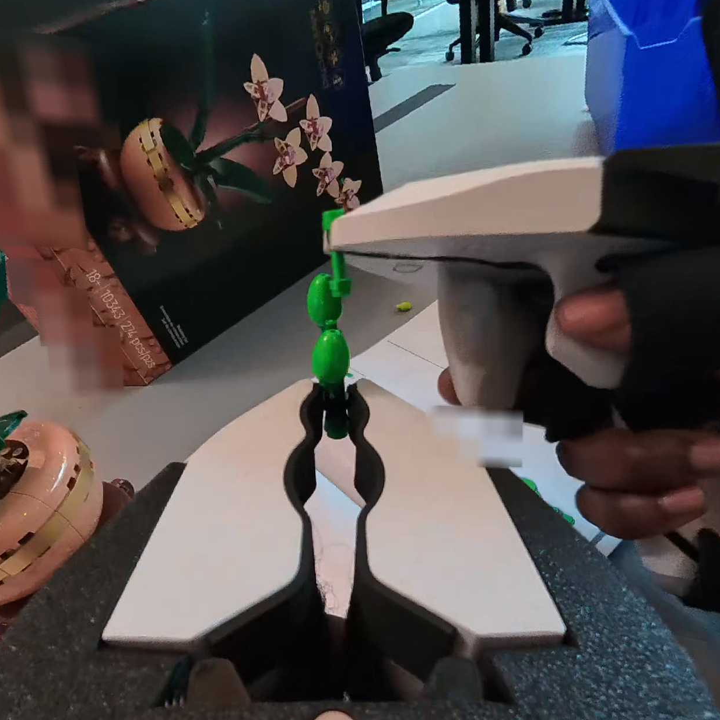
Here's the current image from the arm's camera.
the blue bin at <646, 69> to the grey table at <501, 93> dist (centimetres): 34.7
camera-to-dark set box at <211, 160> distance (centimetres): 31.4
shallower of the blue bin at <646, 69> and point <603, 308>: point <603, 308>
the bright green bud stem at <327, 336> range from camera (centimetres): 11.9
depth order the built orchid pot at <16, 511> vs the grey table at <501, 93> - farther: grey table
